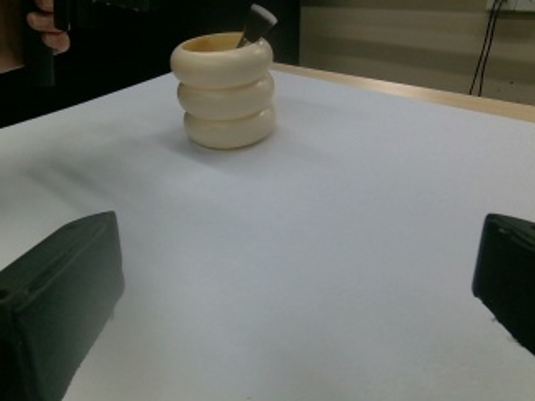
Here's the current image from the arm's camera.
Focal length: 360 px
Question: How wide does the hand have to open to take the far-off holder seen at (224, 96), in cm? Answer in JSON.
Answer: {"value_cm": 9.6}

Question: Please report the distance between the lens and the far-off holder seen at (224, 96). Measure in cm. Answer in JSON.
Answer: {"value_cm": 34.5}

